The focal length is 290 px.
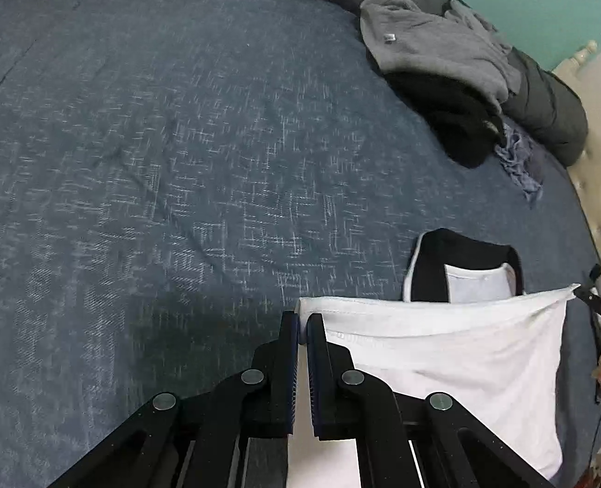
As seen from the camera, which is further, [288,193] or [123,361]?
[288,193]

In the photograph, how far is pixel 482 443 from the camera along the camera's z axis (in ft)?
0.161

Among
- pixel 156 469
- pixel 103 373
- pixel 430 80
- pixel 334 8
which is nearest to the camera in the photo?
pixel 156 469

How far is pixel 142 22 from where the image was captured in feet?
0.785

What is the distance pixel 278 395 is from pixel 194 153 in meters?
0.186

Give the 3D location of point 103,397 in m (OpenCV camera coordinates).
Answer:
(-0.112, 0.087, 0.117)

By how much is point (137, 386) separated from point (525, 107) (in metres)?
1.055

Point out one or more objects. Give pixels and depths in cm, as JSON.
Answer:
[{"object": "black collar", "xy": [431, 269], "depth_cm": 25.0}]

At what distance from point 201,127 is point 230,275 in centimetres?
12.7

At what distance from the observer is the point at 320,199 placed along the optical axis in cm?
23.2

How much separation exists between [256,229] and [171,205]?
0.203ft

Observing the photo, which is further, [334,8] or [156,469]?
[334,8]

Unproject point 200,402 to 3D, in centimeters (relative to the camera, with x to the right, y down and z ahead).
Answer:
(-2.9, 4.6, 7.0)

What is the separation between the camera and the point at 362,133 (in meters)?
0.292

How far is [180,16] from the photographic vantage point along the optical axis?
0.265m

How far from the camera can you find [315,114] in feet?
0.892

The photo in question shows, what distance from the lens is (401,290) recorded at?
0.233 metres

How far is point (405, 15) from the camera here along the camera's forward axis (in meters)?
0.400
